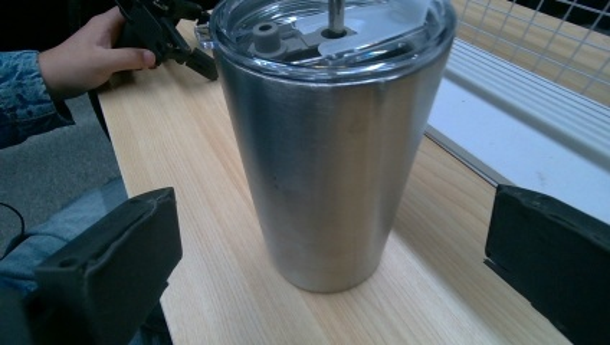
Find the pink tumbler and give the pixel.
can't see any pink tumbler
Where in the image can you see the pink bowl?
no pink bowl in view
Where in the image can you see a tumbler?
(331,144)
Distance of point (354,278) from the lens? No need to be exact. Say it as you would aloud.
twenty centimetres
